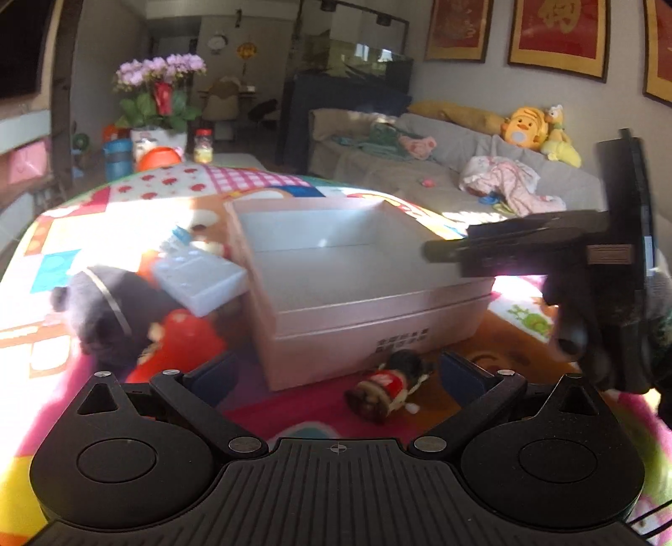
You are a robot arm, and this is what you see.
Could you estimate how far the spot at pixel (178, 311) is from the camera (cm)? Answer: 18.9cm
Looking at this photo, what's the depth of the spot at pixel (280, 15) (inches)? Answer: 156.3in
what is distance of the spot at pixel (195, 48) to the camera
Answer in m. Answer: 4.187m
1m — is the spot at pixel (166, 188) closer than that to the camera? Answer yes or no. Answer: yes
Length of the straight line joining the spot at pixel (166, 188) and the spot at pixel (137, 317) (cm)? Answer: 38.4cm
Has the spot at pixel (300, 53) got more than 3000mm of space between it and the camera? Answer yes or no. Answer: no
